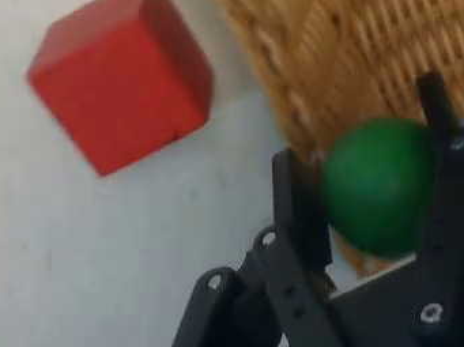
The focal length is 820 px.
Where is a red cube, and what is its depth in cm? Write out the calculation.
Position in the image: (120, 71)
Opposite edges: (82, 9), (162, 146)
Size in pixels = sqrt((162 - 82)^2 + (146 - 9)^2) = 159 px
Actual size: about 6.2 cm
Distance from the camera = focal length * actual size / size in pixels = 820 * 6.2 / 159 = 32.0 cm
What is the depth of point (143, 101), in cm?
30.2
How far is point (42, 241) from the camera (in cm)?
40.1
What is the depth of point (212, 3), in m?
0.332
